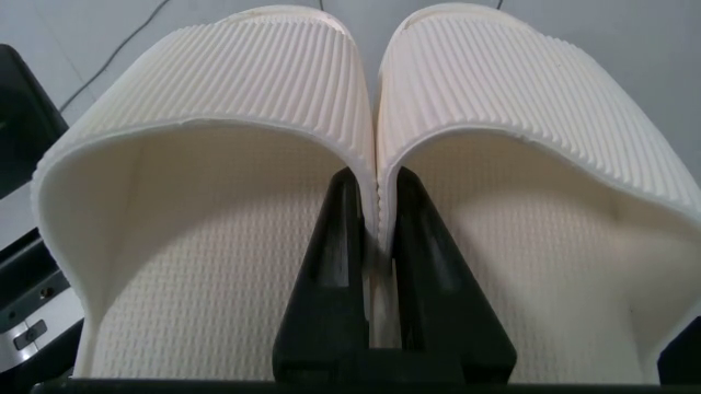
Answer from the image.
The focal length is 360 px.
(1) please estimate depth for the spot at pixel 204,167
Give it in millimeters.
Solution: 156
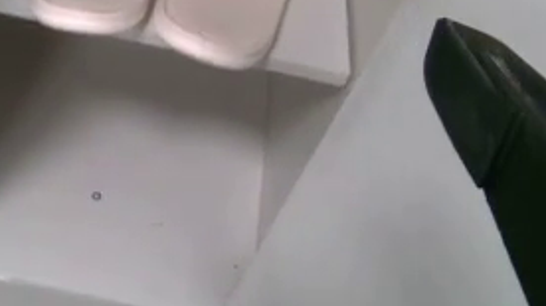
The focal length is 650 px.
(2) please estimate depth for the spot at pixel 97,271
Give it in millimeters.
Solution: 511
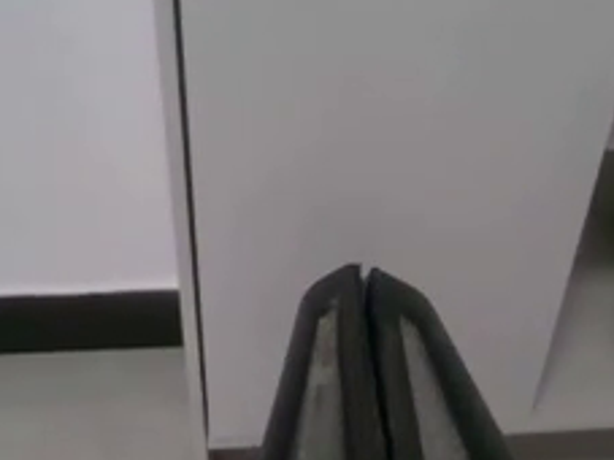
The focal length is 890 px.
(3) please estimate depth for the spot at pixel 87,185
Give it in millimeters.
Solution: 821
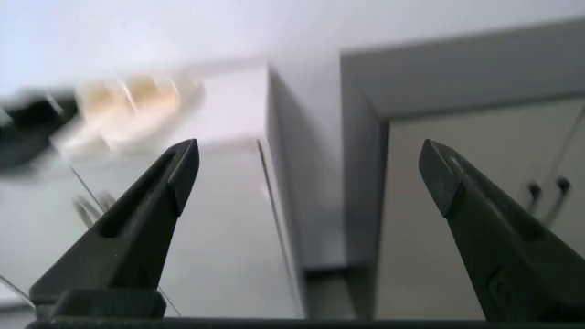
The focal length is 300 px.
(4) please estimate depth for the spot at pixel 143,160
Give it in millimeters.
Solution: 427
